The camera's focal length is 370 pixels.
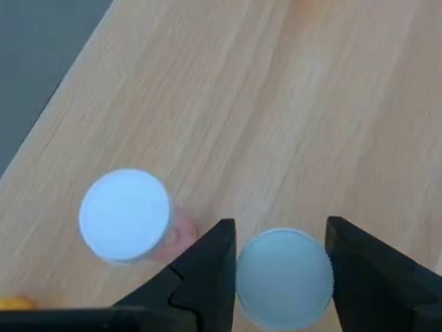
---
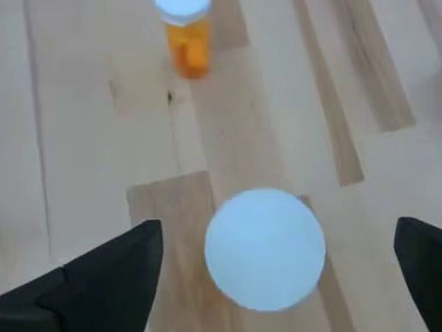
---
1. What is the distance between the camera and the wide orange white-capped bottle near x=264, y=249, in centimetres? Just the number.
13.6
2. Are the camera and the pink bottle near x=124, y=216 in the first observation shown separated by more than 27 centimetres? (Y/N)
N
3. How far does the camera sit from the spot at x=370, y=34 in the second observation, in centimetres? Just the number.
23.9
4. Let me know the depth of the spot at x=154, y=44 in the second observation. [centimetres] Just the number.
23.6
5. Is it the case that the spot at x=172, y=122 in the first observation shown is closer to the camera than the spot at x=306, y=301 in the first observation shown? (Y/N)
N
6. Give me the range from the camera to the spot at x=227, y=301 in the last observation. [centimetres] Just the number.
19.3
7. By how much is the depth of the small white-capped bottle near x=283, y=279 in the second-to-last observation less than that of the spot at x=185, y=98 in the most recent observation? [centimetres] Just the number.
13.4
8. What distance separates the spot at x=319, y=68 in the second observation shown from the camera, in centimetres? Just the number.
23.2
